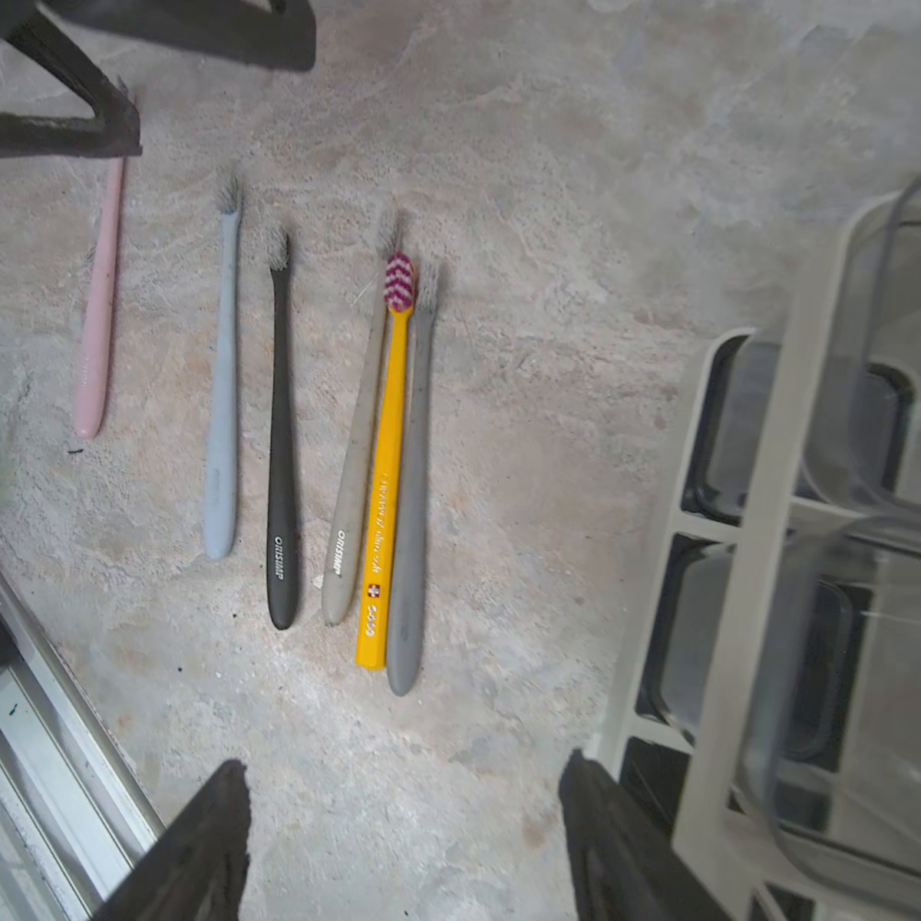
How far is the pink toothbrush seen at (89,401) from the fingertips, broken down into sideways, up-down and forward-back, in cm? Left: 17.1 cm, up: 0.4 cm, forward: 20.1 cm
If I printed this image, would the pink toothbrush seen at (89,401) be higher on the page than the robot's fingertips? Yes
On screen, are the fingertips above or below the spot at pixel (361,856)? Above
